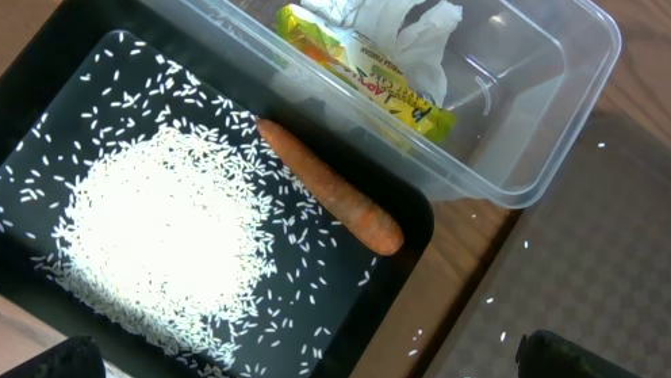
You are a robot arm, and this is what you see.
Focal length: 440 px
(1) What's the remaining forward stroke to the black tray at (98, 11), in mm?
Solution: 241 millimetres
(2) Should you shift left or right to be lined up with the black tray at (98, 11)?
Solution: left
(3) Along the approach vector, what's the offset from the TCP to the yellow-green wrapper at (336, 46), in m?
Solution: 0.21 metres
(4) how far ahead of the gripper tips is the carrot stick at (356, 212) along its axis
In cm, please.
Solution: 19 centimetres
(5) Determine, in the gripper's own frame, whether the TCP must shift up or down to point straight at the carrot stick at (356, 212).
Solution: down
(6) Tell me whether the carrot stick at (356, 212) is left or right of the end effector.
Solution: right
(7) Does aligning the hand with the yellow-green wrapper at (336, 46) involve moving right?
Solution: yes
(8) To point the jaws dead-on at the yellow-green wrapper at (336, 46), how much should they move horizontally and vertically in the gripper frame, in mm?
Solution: 18 millimetres to the right / 39 millimetres up
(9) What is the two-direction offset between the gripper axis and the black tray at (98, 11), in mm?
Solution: 137 millimetres to the left / 58 millimetres up
